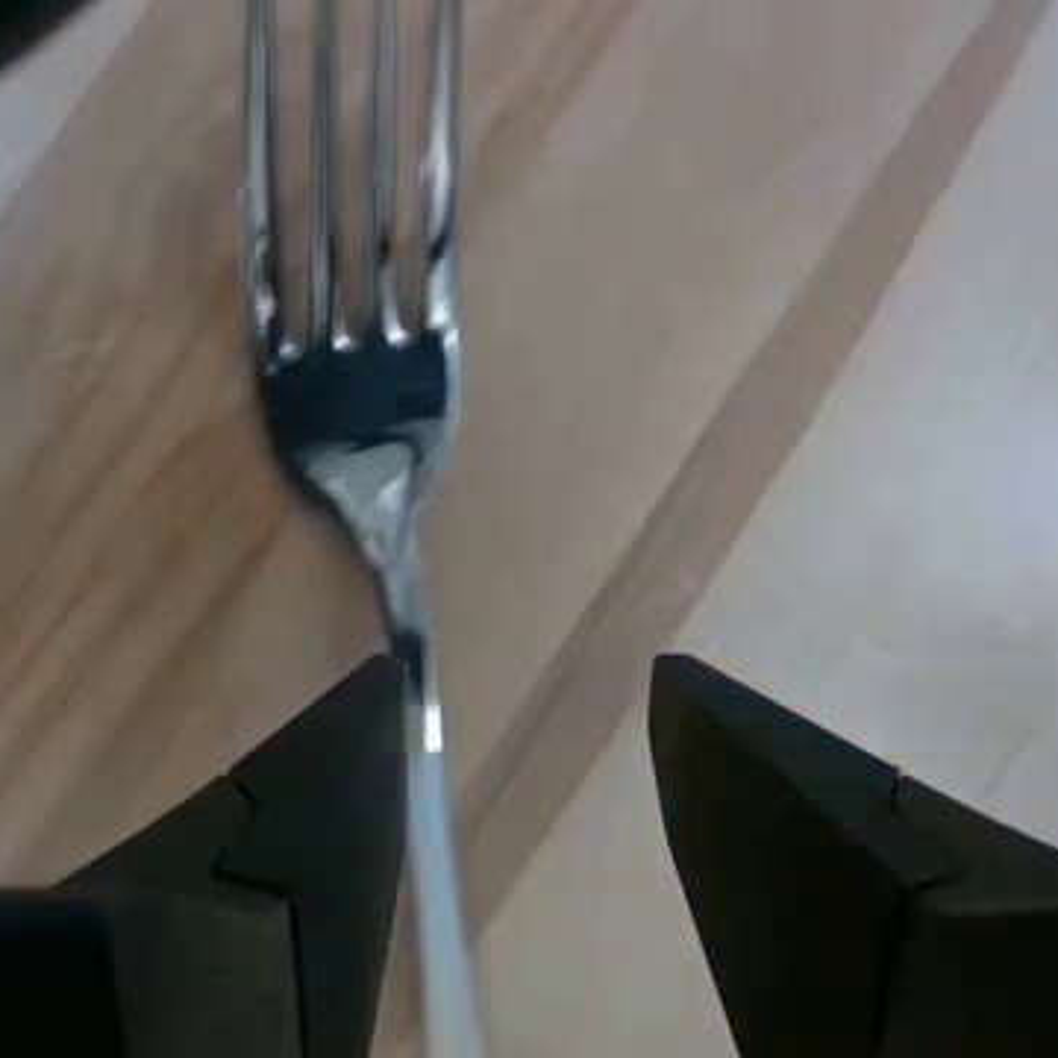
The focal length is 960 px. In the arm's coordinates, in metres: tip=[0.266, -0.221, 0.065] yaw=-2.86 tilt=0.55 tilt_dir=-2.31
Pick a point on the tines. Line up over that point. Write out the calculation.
Tines: at (383, 177)
Spot straight below the gripper: (419, 655)
Gap right in the picture: about -0.007 m
Gap up in the picture: about 0.066 m
Picture right, in the arm's axes = (cos(yaw), sin(yaw)) = (cos(-2.86), sin(-2.86)) = (-0.961, -0.278)
Picture up, in the arm's axes = (-sin(yaw), cos(yaw)) = (0.278, -0.961)
Move = gap right * picture right + gap up * picture up = -0.007 * (-0.961, -0.278) + 0.066 * (0.278, -0.961) = (0.025, -0.061) m
Goal = tip + move = (0.266, -0.221) + (0.025, -0.061) = (0.291, -0.282) m
Distance to move = sqrt(0.025^2 + (-0.061)^2) = 0.066 m
Already lined up (within 0.02 m)? 0.066 >= 0.02, so no
